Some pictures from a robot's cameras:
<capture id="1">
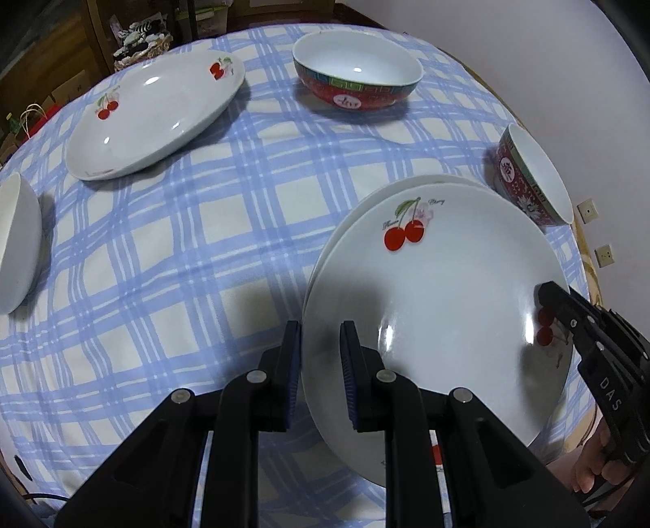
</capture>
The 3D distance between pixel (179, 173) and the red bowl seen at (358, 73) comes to one hundred eighty-four millimetres.
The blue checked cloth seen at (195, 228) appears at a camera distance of one hundred thirty-eight millimetres.
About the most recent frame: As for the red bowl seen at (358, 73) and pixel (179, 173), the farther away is the red bowl seen at (358, 73).
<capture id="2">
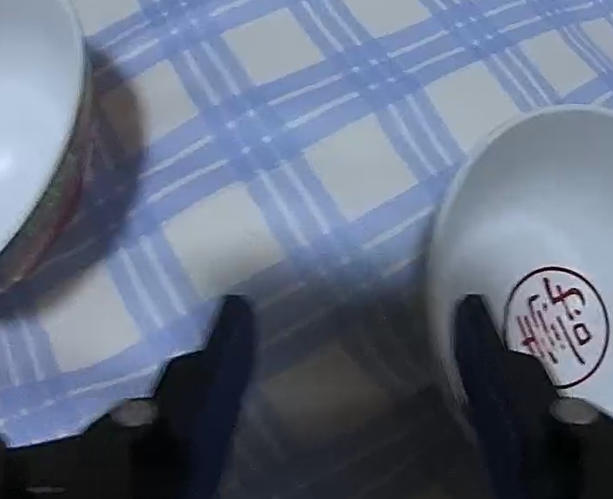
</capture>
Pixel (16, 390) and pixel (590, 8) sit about two hundred eighty-six millimetres from each other.
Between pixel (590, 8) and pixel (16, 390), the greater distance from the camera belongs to pixel (590, 8).
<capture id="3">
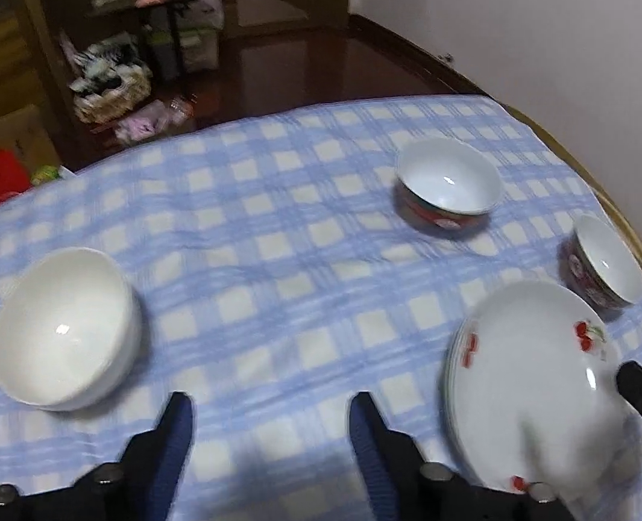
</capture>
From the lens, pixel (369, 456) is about eighty-six millimetres away.
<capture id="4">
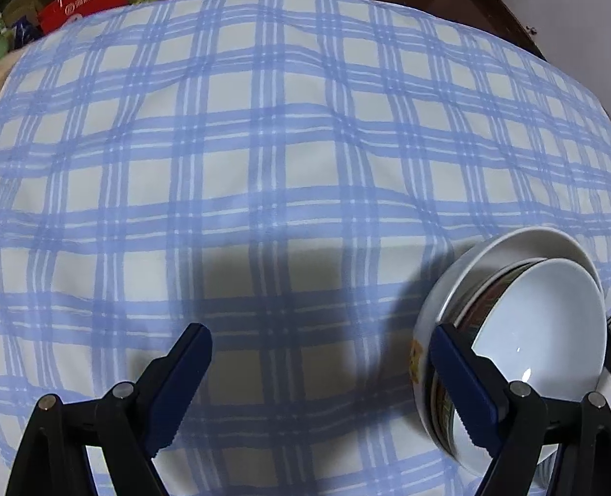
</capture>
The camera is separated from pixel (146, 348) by one hundred forty-four millimetres.
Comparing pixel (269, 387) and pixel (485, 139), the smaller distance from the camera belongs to pixel (269, 387).
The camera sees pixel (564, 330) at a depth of one hundred twenty-six millimetres.
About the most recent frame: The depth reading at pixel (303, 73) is one hundred eighty-one millimetres.
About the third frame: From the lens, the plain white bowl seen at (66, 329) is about two hundred sixty-five millimetres away.
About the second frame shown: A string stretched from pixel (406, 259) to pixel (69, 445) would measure one hundred fifteen millimetres.
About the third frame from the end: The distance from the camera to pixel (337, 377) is one hundred fifty-five millimetres.
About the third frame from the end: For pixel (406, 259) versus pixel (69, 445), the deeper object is pixel (406, 259).
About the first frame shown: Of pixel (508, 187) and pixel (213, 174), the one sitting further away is pixel (508, 187).
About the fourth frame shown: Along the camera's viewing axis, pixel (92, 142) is one hundred sixty millimetres out.
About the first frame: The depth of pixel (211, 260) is one hundred thirty-six millimetres.
